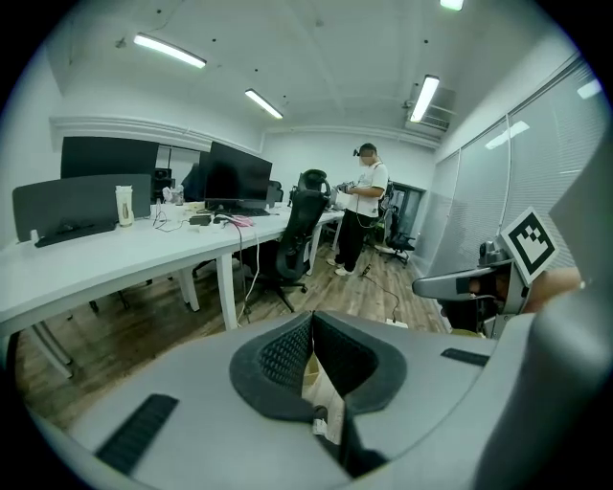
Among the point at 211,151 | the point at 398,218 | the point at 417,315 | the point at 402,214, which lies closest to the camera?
the point at 211,151

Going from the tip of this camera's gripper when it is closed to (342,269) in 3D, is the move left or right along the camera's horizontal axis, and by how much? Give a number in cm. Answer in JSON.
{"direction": "right", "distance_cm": 49.2}

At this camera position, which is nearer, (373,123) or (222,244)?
(222,244)

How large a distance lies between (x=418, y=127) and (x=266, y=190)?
12.343 feet

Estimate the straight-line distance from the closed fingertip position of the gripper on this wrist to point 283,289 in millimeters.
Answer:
1500

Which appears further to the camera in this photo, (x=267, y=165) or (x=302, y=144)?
(x=302, y=144)

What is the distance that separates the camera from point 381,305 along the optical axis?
1481 mm

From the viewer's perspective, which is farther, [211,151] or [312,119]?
[312,119]

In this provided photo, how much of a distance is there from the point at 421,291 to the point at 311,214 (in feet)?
3.240

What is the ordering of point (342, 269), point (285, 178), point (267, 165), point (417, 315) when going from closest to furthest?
1. point (267, 165)
2. point (417, 315)
3. point (342, 269)
4. point (285, 178)

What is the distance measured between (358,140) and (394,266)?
3.340m

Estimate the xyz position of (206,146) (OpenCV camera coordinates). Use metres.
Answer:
(-2.603, -2.475, 2.814)

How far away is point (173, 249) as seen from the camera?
371 millimetres

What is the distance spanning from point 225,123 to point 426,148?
523.7 centimetres

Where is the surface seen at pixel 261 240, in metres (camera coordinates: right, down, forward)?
(-0.258, -0.017, 0.759)

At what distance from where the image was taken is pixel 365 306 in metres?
1.440

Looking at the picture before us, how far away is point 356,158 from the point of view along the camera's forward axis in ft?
11.161

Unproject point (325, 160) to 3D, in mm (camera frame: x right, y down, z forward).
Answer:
(457, -2334, 3687)

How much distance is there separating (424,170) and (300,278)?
405.2 centimetres

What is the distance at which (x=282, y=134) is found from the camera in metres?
3.950

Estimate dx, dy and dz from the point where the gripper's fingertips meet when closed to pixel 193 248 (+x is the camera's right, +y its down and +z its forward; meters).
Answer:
(-0.393, -0.038, 0.301)

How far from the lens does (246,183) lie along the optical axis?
3.392ft

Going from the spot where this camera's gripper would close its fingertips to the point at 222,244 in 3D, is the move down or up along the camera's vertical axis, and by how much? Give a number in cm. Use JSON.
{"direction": "up", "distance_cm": 5.1}

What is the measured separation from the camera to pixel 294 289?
5.106 ft

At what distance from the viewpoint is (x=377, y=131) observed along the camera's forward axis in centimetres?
286.9

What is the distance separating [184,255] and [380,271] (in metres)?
2.640

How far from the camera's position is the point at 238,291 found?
1322 mm
